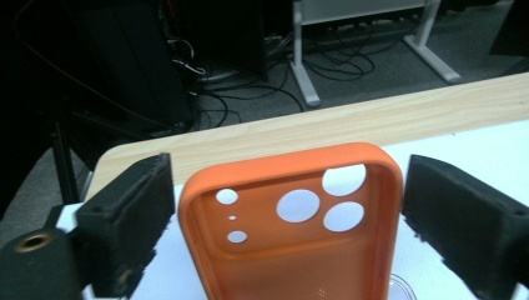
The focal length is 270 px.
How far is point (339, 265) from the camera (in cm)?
10.6
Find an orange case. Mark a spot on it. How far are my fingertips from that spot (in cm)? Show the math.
Where the fingertips would meet: at (287, 168), depth ≈ 11.4 cm
Orange case: at (296, 260), depth ≈ 10.3 cm
Forward = object depth - fingertip depth = 10.3 - 11.4 = -1.1 cm
Right of the fingertips ≈ 0.3 cm
Down from the fingertips ≈ 3.5 cm
Distance = √(forward² + right² + down²) = √((-1.1)² + 0.3² + 3.5²) = 3.7 cm
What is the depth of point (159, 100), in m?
1.170
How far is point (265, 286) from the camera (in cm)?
11.1
